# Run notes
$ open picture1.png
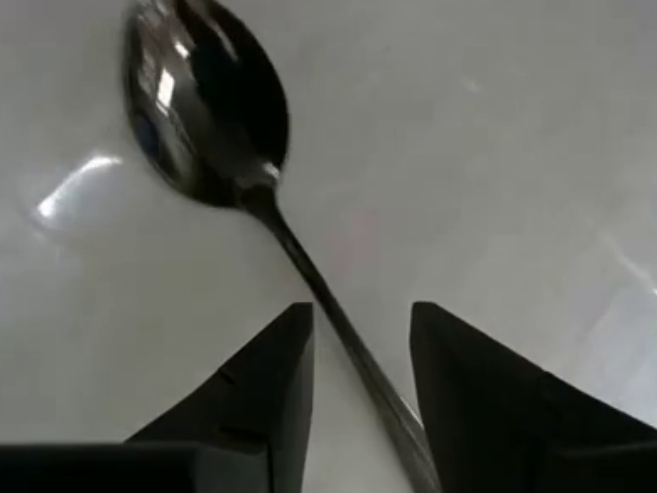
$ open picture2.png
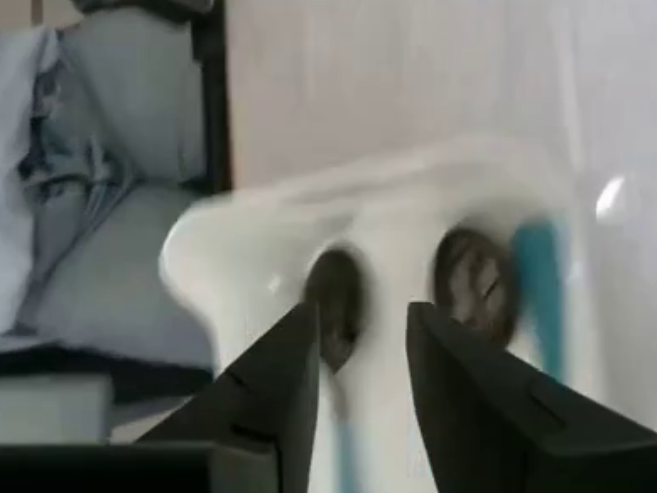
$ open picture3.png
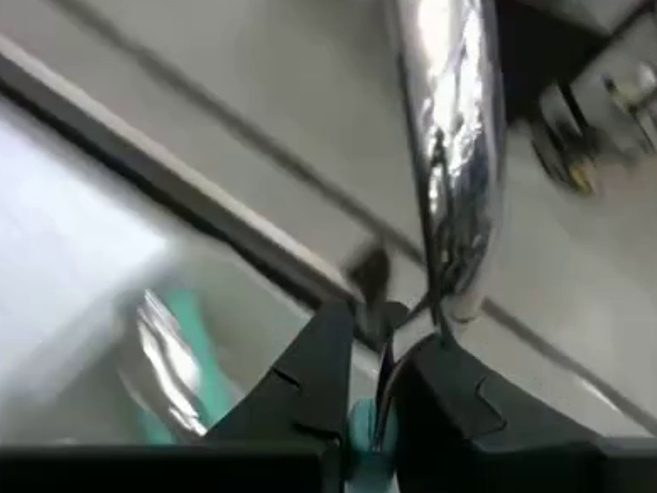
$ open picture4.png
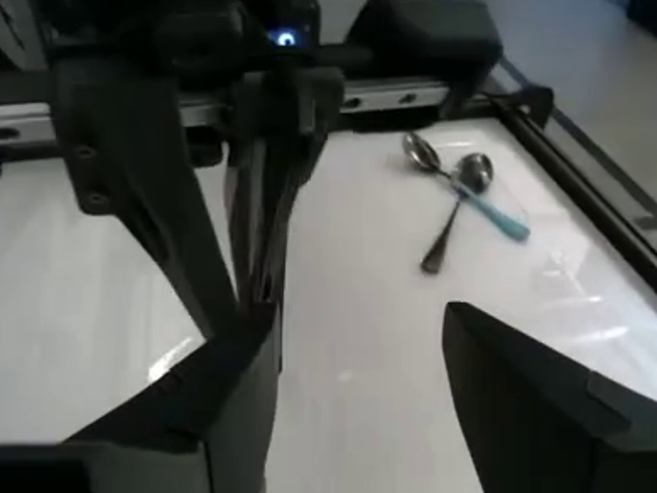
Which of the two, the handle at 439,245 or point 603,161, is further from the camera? point 603,161
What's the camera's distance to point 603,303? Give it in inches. 17.6 in
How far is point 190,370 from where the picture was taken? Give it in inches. 3.0 in
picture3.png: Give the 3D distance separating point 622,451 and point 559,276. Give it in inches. 88.7 in
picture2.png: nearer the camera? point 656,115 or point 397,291 point 656,115
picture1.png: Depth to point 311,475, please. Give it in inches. 6.1 in
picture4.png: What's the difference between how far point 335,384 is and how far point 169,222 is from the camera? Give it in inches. 9.5 in
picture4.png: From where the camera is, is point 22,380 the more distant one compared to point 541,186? no
